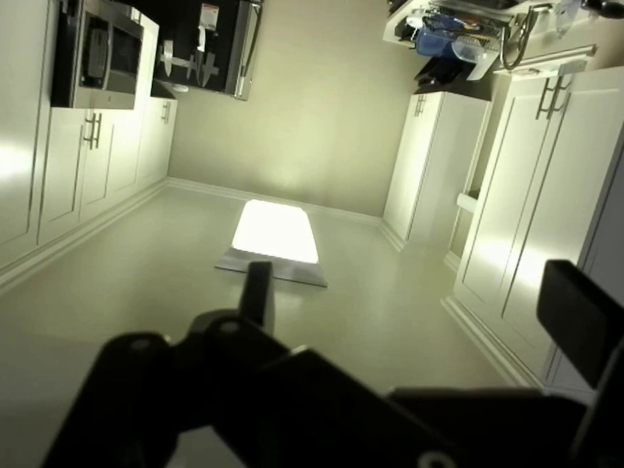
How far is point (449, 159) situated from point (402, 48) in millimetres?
1261

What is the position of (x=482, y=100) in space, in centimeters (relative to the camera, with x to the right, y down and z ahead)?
(122.6, -96.2, 362.4)

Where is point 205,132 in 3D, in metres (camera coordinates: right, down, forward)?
(-0.902, -0.854, 4.266)

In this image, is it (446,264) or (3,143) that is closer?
(3,143)

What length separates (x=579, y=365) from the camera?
5.47 inches

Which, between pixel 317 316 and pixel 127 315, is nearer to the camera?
pixel 127 315

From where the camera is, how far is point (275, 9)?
13.619 ft

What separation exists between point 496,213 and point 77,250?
1.875 metres

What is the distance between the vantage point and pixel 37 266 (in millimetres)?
1939

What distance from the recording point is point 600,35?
2414 millimetres

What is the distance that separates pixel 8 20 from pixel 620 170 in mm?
1913

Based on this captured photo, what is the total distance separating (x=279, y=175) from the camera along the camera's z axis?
4.365 m

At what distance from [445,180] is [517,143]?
1.472 m

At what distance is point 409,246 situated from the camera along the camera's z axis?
3.717 meters

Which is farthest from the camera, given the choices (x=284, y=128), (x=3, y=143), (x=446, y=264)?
(x=284, y=128)

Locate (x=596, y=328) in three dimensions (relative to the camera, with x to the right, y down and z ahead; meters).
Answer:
(0.073, 0.024, 0.129)

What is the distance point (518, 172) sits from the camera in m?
2.126

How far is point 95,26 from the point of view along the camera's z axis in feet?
6.795

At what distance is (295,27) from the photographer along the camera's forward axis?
13.730 ft

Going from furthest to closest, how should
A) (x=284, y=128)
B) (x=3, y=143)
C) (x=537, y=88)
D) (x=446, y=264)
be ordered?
(x=284, y=128)
(x=446, y=264)
(x=537, y=88)
(x=3, y=143)

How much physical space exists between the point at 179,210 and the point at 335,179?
60.21 inches

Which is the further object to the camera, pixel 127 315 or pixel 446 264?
pixel 446 264

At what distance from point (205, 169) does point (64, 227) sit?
216.6 cm
